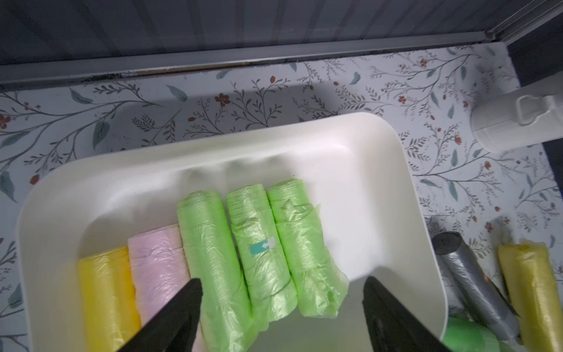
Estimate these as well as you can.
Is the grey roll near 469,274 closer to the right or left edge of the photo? right
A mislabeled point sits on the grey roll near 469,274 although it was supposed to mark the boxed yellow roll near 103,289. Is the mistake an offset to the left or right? right
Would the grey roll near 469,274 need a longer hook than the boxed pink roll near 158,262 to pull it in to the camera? yes
